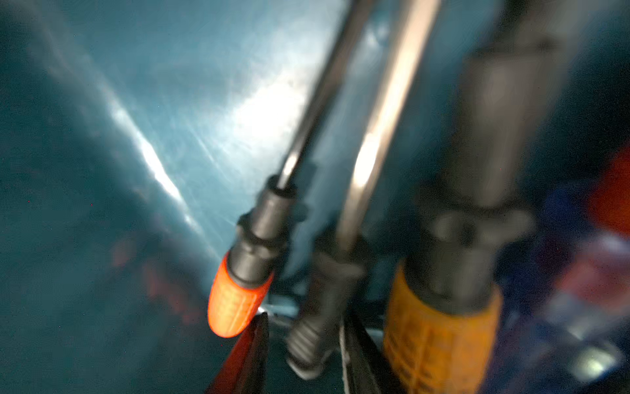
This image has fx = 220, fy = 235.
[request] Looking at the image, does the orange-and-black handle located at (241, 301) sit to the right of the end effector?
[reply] No.
